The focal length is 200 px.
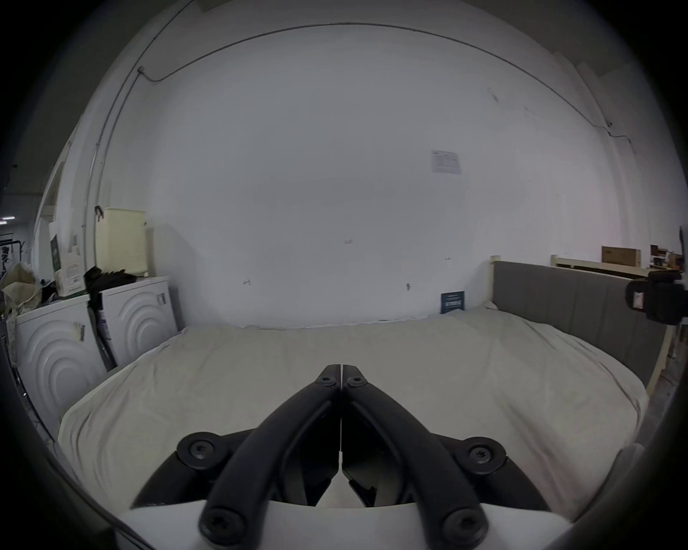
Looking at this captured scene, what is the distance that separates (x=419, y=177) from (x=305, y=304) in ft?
3.408

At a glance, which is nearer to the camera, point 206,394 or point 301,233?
point 206,394

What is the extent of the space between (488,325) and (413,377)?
0.563 m

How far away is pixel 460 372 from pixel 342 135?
134.4 centimetres

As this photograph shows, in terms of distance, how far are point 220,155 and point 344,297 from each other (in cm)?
127.1

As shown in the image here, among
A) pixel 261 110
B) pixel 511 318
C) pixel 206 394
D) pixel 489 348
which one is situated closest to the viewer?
pixel 206 394

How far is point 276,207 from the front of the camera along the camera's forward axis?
3.685ft

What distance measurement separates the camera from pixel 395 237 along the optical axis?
1.153 m

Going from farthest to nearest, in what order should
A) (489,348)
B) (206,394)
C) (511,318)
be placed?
(511,318) → (489,348) → (206,394)

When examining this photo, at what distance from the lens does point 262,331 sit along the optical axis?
1.022 metres

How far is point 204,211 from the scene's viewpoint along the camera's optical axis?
112.0 centimetres

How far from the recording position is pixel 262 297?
3.902 ft

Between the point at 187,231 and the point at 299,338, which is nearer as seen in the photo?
the point at 299,338

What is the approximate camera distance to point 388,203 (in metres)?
1.129

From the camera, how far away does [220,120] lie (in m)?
1.018

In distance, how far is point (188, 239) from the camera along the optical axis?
114.7 centimetres

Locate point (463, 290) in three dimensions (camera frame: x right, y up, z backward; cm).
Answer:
(78.2, -9.5, -119.1)

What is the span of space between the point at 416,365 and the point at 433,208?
0.928m

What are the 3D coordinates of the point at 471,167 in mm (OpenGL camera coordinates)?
(874, 744, -1096)

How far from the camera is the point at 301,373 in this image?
0.635m

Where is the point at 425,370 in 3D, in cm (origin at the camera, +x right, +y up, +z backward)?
(26.9, -31.2, -59.7)

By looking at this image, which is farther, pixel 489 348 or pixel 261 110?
pixel 261 110

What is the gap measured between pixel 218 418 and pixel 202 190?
4.444ft
